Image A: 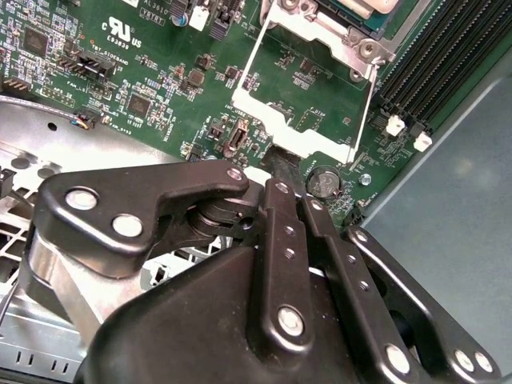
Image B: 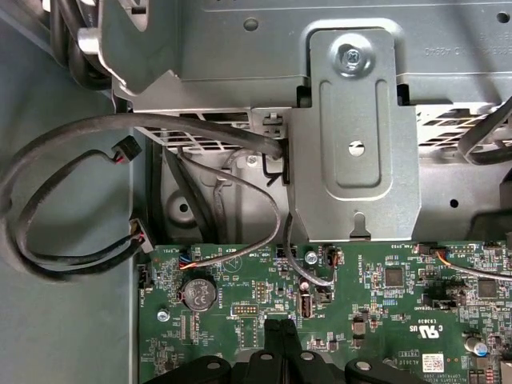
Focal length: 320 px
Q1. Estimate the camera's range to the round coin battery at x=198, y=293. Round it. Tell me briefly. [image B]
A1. 20 cm.

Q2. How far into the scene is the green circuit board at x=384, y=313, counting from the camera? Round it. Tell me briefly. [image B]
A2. That's 20 cm.

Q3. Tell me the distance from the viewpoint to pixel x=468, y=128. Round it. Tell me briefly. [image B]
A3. Approximately 16 cm.

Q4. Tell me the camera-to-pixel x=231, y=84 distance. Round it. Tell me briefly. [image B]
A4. It's roughly 13 cm from the lens.

